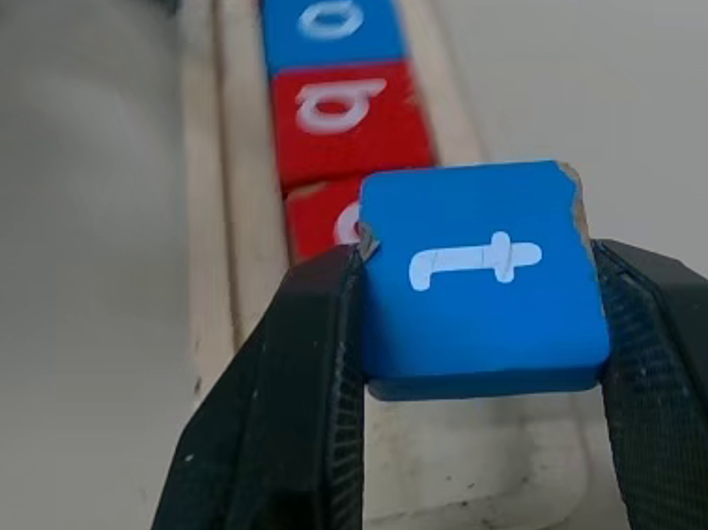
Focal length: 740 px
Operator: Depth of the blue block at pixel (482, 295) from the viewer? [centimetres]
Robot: 8.9 centimetres
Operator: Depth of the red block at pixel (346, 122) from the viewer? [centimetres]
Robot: 15.3 centimetres
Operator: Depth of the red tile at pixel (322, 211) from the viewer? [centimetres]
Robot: 13.8 centimetres
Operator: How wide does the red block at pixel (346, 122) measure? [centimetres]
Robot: 3.0 centimetres
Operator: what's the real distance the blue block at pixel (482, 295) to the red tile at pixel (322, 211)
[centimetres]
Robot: 5.5 centimetres
